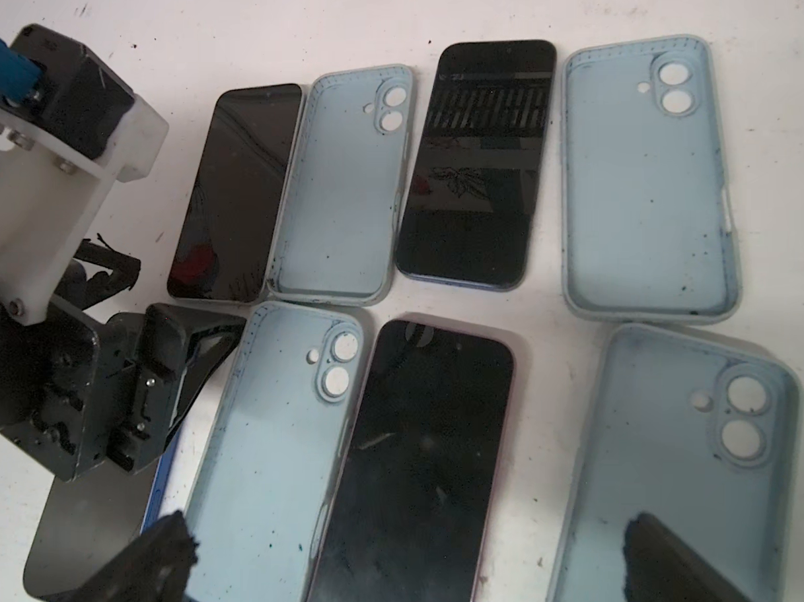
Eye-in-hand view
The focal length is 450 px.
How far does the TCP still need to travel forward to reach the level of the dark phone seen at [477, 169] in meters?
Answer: 0.191
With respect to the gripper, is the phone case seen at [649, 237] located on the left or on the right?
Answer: right
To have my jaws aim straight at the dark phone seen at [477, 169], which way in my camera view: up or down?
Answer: up
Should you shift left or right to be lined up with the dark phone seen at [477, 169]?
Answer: right
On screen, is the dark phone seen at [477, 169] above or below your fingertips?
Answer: above
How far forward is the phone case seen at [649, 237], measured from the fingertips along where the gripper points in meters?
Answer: 0.145
